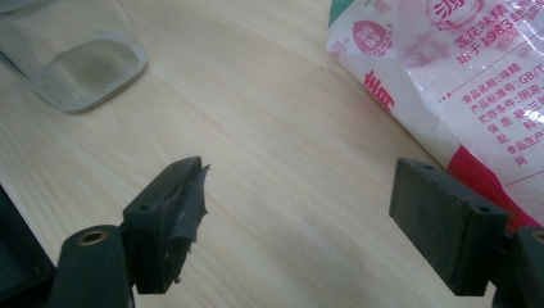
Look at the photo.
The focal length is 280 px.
Out of the spot at [470, 239] and the bag at [462, 77], closest to the camera is the spot at [470, 239].
Out of the spot at [374, 271] and the spot at [175, 223], closest to the camera is the spot at [175, 223].
Out of the spot at [433, 250] and the spot at [222, 100], closest to the camera is the spot at [433, 250].
The spot at [457, 290] has a depth from the camera of 6.9 centimetres.
The distance of the bag at [462, 77] from the spot at [159, 250] is about 13.7 centimetres.
The distance between the lens and the spot at [159, 250] is 6.4 centimetres.
The segment joining the spot at [222, 100] and the spot at [433, 250] has a length of 14.5 centimetres.
